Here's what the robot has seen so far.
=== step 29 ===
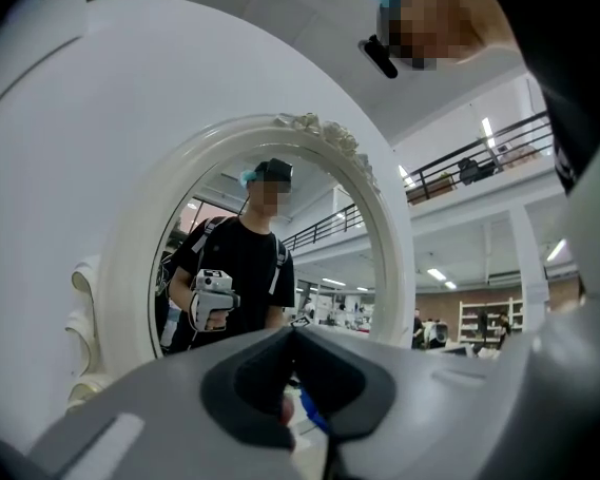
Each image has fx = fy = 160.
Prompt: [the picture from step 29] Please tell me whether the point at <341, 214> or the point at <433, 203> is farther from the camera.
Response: the point at <341, 214>

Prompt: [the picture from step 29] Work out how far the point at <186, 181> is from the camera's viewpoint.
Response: 0.5 feet

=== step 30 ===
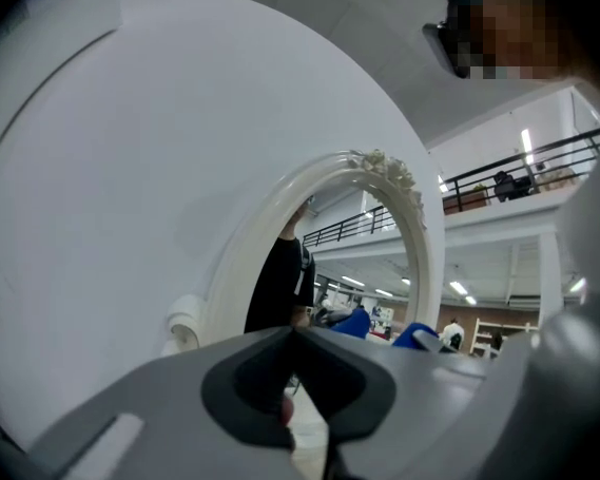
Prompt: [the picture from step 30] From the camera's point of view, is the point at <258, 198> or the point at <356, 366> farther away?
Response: the point at <258, 198>

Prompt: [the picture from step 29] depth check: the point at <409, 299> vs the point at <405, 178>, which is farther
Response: the point at <405, 178>

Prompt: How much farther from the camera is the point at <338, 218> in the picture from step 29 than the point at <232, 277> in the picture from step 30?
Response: 12.2 feet

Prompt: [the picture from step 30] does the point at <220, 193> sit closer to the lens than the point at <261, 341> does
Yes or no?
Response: no

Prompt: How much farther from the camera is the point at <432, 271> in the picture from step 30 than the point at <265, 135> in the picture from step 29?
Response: 0.4 feet

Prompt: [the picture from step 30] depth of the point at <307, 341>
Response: 0.3 feet

